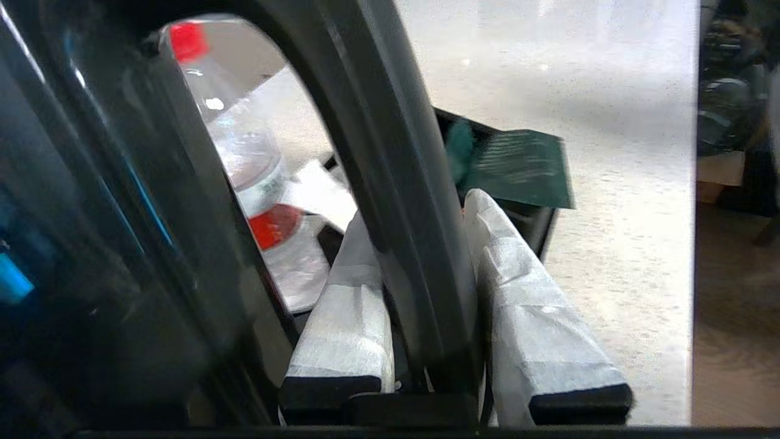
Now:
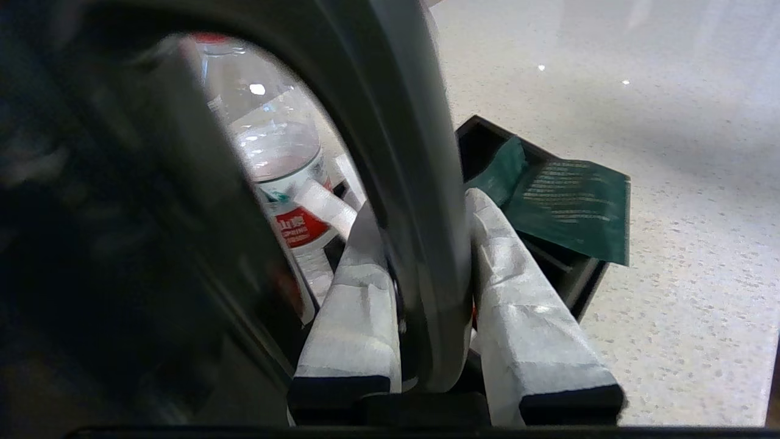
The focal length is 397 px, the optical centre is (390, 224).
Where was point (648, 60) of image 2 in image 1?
[561, 42]
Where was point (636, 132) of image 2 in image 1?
[561, 104]
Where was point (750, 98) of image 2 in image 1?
[646, 65]
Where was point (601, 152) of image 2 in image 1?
[536, 125]
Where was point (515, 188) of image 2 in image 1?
[470, 161]
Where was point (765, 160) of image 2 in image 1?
[665, 114]
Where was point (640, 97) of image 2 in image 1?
[560, 74]
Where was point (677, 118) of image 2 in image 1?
[592, 88]
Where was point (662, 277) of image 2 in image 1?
[601, 220]
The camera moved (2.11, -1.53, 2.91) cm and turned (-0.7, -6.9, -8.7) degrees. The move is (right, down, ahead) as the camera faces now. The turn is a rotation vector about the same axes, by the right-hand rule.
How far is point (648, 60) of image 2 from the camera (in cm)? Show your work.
In image 1: (561, 42)
Lens distortion: small
Without the rotation = (561, 42) rotated by (0.7, 6.9, 8.7) degrees = (651, 57)
Shift in x = 651 - 648 = 3 px, too small to triangulate
Depth ≈ 49.3 cm
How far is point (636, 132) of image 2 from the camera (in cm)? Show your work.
In image 1: (561, 104)
Lens distortion: small
Without the rotation = (561, 104) rotated by (0.7, 6.9, 8.7) degrees = (640, 124)
Shift in y = 124 - 132 = -8 px, too small to triangulate
Depth ≈ 39.8 cm
